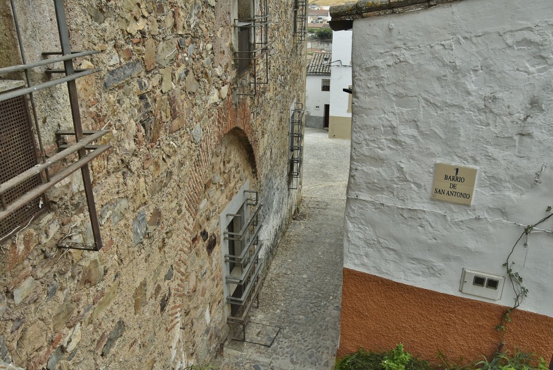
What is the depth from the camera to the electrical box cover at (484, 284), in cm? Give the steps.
Opposite edges: (460, 280), (502, 289)
Physical size across the view ≈ 32.2 cm
Size in pixels = sqrt((502 - 460)^2 + (289 - 280)^2) = 43 px
Focal length ≈ 450 px
Depth = focal length * physical size / size in pixels = 450 * 32.2 / 43 = 337.0 cm
